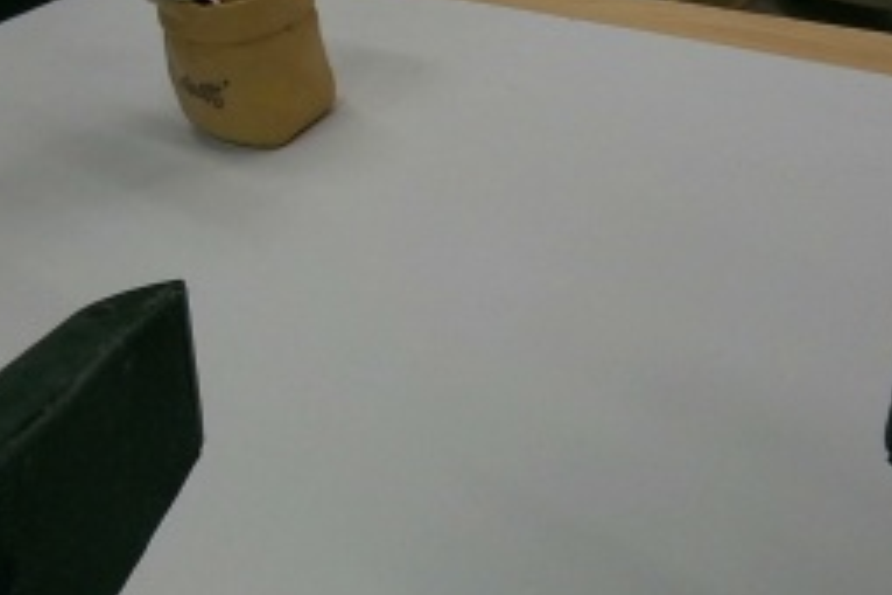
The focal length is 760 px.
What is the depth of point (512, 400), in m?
0.25
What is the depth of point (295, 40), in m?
0.37
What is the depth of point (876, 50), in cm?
44.1
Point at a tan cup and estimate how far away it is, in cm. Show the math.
Pixel: (246, 50)
Edges: (168, 70), (321, 32)
Apparent size = sqrt((321 - 168)**2 + (70 - 32)**2) = 158 px
True size ~ 7.8 cm
Distance = focal length * true size / apparent size = 760 * 7.8 / 158 = 37.5 cm
